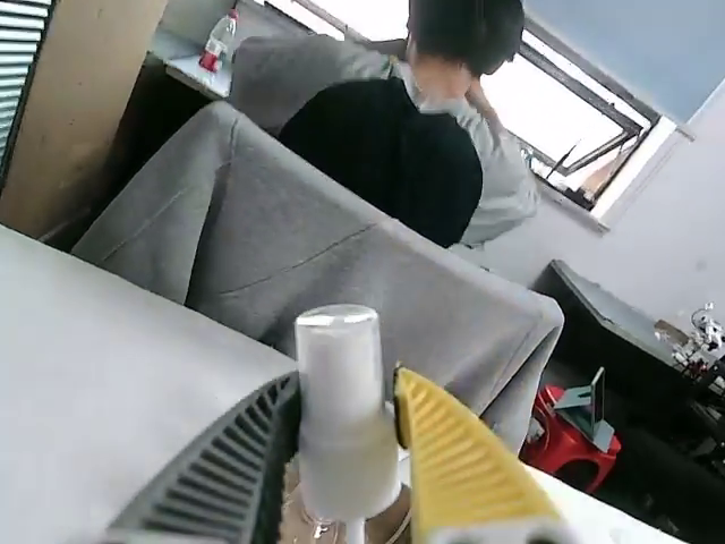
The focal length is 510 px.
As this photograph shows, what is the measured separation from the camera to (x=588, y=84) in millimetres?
2344

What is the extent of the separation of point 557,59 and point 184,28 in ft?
5.343

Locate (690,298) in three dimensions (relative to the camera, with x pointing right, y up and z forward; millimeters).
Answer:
(1695, -127, 2664)

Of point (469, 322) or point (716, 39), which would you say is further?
point (716, 39)

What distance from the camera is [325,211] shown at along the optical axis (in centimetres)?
49.2

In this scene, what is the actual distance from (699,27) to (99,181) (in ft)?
7.800

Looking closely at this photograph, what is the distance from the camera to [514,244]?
2.648 metres

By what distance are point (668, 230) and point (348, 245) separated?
8.522 ft

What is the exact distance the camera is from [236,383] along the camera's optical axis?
47.3 cm

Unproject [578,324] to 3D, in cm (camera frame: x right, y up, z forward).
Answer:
(92.5, -21.8, 221.4)

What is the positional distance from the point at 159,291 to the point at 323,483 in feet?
1.511

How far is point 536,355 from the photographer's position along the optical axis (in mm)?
576

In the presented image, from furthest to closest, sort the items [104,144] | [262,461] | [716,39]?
[716,39]
[104,144]
[262,461]

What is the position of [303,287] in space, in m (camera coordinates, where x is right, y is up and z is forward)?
(-0.062, -0.013, 0.520)

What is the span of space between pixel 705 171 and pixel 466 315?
8.255 ft

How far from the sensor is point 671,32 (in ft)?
7.040

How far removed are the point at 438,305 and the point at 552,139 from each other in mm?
2244

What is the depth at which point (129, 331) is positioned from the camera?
1.505 feet

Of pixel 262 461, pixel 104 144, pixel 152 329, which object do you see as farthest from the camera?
pixel 104 144

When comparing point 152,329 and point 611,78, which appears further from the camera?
point 611,78

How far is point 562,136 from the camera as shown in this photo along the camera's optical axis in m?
2.484

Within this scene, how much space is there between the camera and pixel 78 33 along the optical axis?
2.589 feet
